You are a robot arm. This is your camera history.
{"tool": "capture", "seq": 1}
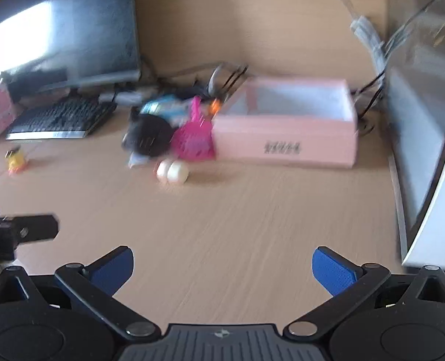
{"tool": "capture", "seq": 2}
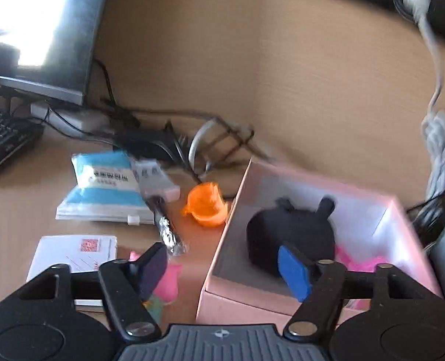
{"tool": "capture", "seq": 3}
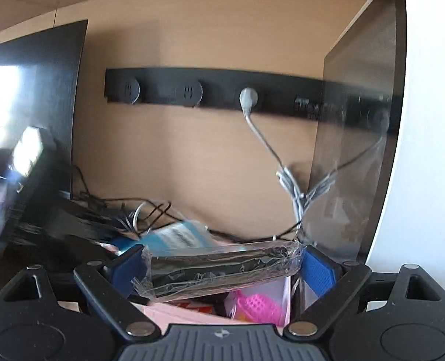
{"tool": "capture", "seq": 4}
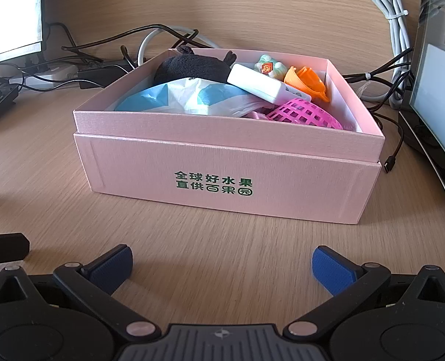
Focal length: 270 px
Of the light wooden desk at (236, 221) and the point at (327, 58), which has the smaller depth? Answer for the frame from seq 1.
light wooden desk at (236, 221)

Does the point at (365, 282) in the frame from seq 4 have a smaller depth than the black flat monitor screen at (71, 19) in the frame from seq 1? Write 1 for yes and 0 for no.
1

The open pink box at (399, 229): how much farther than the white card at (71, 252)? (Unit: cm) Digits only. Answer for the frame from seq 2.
5.6

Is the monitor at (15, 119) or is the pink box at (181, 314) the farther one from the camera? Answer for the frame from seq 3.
monitor

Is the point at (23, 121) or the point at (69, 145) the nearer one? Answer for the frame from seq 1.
point at (69, 145)

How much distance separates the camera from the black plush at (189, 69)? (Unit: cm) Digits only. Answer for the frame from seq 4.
24.9

